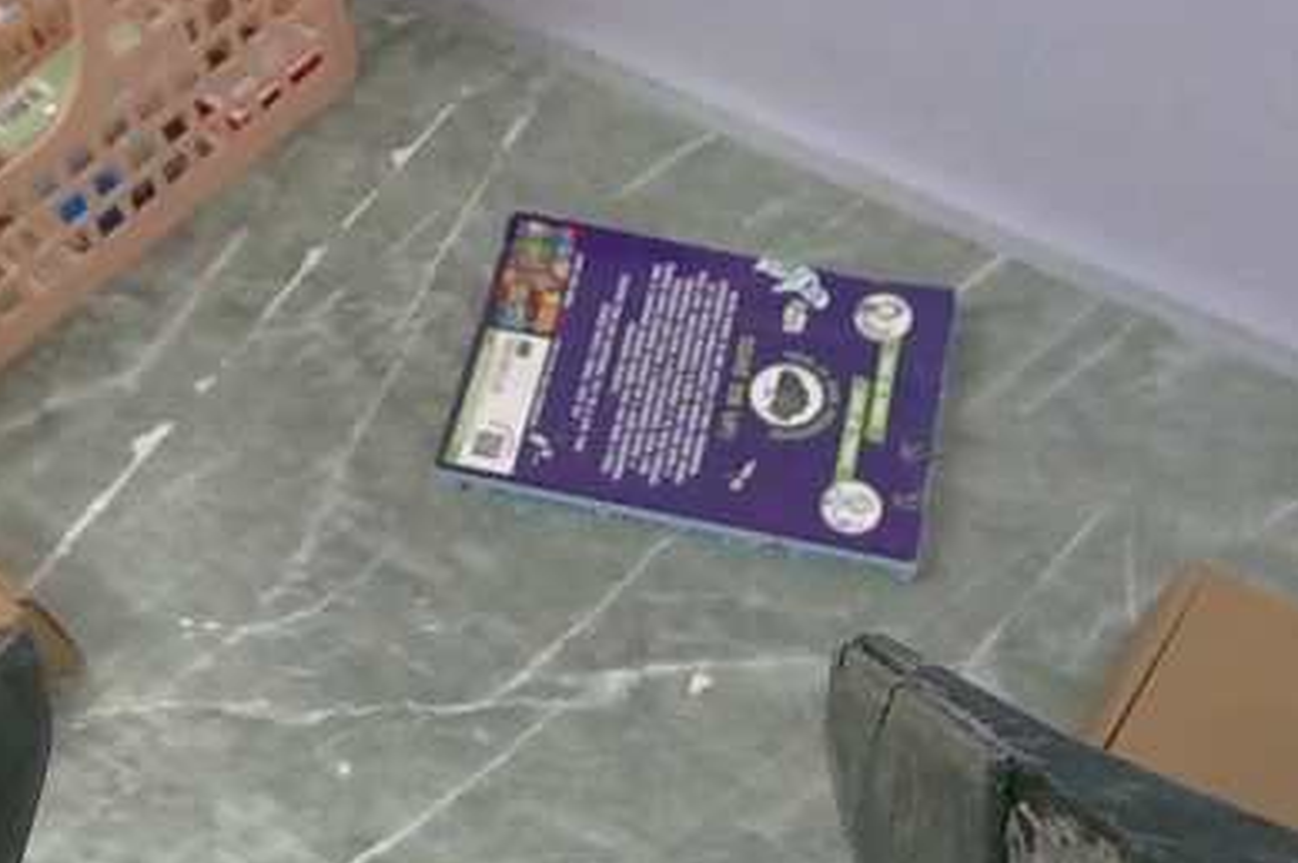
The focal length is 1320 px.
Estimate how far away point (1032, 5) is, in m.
0.513
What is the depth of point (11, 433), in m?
0.593
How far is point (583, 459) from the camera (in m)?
0.540
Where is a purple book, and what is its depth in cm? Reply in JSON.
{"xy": [680, 386], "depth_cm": 55.2}
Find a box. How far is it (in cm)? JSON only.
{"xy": [1239, 697], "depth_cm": 42.9}
